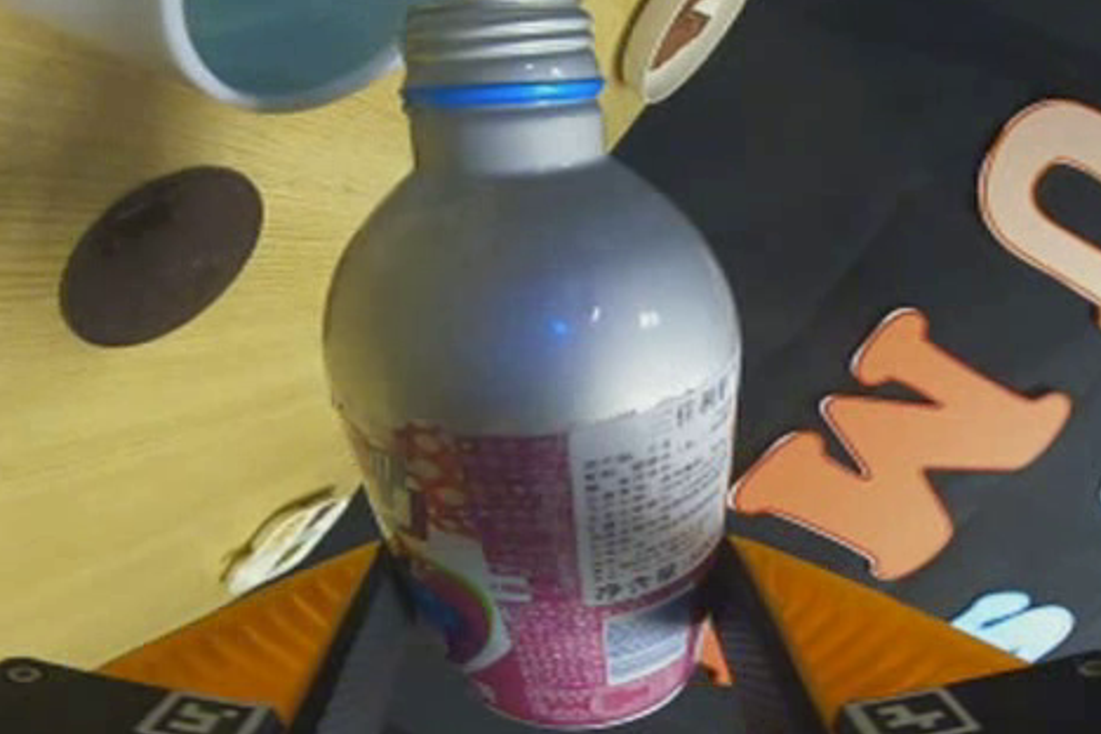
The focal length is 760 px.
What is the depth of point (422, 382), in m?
0.101
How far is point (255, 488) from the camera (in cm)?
48.0
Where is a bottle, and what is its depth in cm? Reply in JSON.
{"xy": [530, 347], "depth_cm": 9.8}
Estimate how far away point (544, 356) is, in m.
0.098
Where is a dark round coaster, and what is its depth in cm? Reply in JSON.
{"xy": [163, 255], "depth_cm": 28.6}
